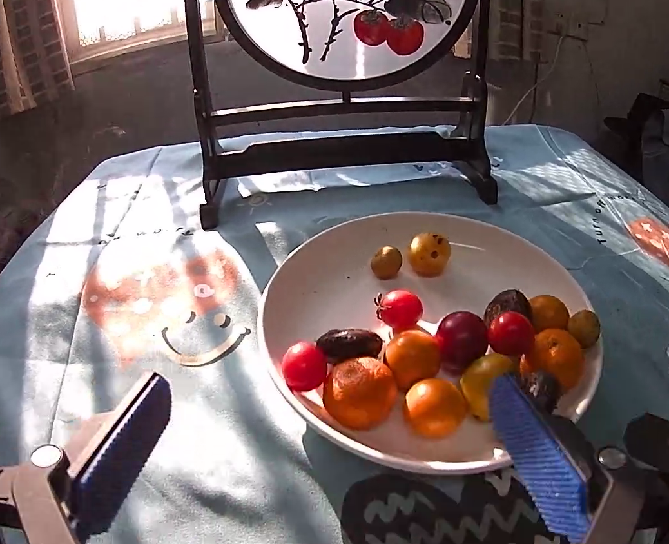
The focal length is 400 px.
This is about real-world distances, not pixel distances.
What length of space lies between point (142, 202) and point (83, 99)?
0.751m

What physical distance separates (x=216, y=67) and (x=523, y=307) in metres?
0.982

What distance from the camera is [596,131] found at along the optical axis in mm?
1116

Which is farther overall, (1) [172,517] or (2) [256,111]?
(2) [256,111]

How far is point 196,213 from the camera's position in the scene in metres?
0.453

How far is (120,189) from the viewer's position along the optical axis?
51.1cm

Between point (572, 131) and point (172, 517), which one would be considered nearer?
point (172, 517)

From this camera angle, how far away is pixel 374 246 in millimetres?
369

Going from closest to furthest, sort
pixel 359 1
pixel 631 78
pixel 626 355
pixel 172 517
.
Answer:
pixel 172 517, pixel 626 355, pixel 359 1, pixel 631 78

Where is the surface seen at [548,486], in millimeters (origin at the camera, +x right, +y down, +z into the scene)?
(50, 50, 73)

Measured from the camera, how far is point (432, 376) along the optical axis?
0.238 metres

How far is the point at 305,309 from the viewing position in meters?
0.312

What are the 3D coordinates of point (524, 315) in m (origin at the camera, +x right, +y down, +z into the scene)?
(0.132, 0.031, 0.252)

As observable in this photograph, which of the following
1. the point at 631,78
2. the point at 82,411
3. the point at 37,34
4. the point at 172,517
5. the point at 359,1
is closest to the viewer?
the point at 172,517

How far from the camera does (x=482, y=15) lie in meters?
0.381

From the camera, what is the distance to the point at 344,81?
1.407 feet

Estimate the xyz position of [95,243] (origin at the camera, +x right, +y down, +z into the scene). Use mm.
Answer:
(-271, -31, 391)

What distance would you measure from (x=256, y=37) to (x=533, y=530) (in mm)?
526

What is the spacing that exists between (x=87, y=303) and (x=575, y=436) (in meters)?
0.368

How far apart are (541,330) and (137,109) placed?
1.109m

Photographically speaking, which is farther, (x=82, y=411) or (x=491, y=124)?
(x=491, y=124)

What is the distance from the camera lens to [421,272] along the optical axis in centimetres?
34.3

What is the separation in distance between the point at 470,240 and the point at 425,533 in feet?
0.862
